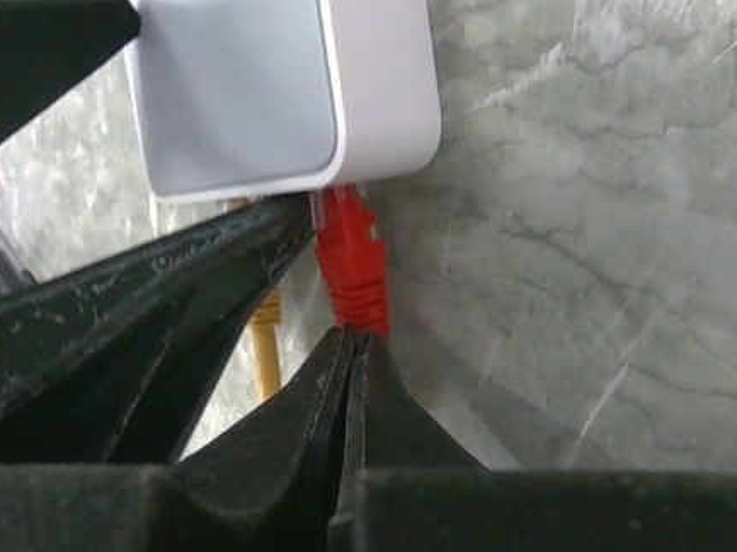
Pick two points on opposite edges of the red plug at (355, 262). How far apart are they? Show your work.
Real size: about 1.4 cm
Opposite edges: (319, 264), (386, 261)
Apparent size = sqrt((386 - 319)^2 + (264 - 261)^2) = 67 px
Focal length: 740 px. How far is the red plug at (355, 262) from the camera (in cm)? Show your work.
Distance = focal length * real size / apparent size = 740 * 1.4 / 67 = 15.5 cm
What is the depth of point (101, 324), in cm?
11.6
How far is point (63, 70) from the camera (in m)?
0.186
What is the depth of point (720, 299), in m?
0.099
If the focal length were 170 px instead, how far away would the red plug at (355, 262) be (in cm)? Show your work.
Distance = focal length * real size / apparent size = 170 * 1.4 / 67 = 3.6 cm
